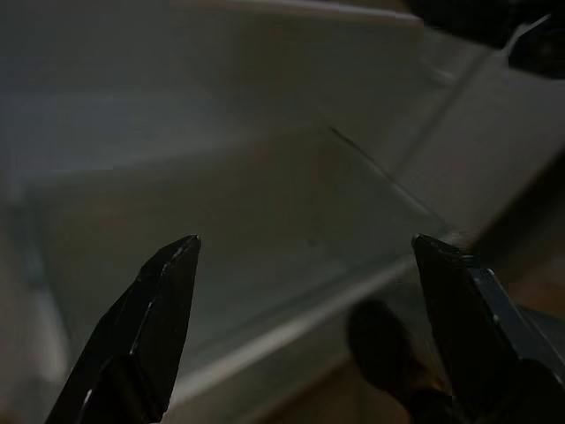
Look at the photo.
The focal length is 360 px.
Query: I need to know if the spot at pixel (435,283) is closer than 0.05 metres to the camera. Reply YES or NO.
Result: NO
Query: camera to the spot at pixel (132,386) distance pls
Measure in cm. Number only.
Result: 6.9
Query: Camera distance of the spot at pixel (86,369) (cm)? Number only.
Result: 6.2
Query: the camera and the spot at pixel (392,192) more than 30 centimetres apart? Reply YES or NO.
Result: YES
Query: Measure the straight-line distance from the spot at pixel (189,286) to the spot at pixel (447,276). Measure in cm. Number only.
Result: 6.6
